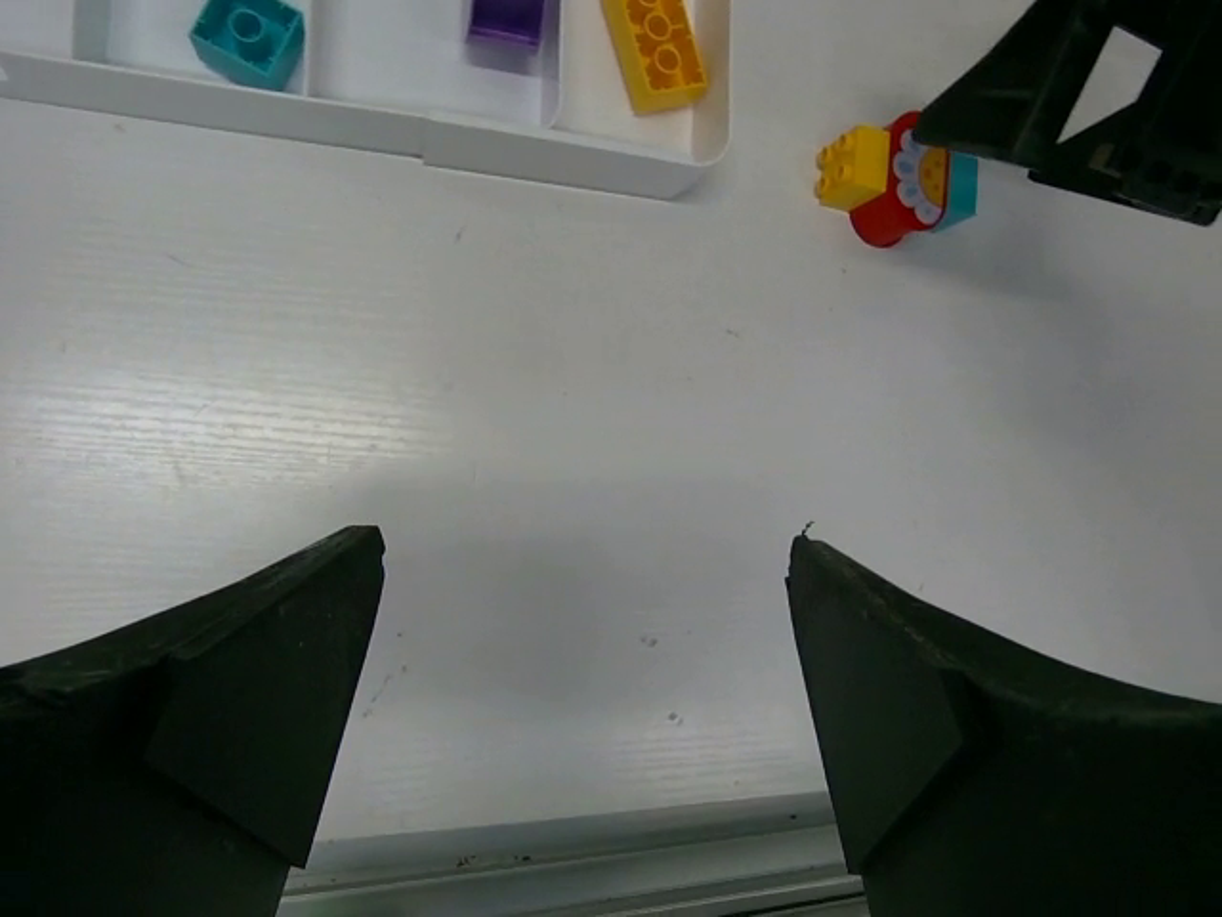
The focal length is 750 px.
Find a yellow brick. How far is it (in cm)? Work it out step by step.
Location: (854, 167)
Edge pixels: (852, 130), (852, 209)
Apparent span = 209 - 130 = 79 px
Physical span ≈ 3.8 cm
Distance = focal length × physical span / apparent span = 750 × 3.8 / 79 = 36.1 cm
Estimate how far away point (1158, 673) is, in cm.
47.0
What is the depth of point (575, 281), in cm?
35.8
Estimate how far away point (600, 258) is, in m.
0.362
